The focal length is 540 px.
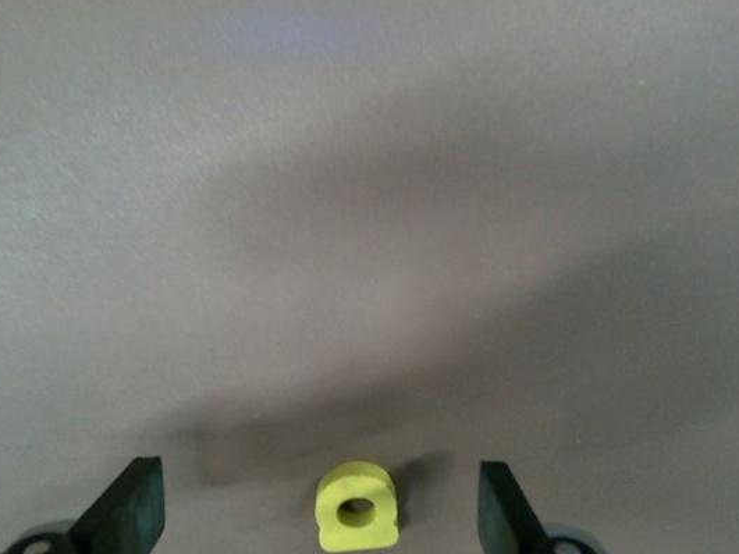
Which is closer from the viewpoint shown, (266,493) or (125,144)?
(125,144)

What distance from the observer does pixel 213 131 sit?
14.3 cm

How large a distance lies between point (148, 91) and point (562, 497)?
0.553 feet

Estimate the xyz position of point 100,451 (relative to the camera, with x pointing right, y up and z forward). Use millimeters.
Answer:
(-80, -52, 158)

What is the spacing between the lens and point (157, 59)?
13.8 centimetres

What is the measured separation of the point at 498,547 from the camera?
0.13m

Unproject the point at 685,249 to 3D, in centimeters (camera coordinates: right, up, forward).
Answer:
(9.0, 0.8, 15.4)

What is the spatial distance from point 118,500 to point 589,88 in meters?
0.16

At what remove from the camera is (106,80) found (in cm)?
13.9

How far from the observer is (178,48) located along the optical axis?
0.14 meters

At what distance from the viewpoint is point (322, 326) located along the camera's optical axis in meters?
0.15

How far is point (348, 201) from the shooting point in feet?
0.48

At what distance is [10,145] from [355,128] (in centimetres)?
9.2

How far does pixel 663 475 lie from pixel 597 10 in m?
0.14

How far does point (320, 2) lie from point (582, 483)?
15.8 centimetres

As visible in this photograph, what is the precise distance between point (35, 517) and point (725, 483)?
0.21 metres

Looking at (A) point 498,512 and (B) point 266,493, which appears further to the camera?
(B) point 266,493

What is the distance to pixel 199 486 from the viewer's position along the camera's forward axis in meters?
0.16

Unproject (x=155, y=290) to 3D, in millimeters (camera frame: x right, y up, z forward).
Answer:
(-60, -4, 150)

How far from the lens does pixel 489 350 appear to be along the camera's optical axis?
0.514 ft

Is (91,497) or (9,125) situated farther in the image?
(91,497)
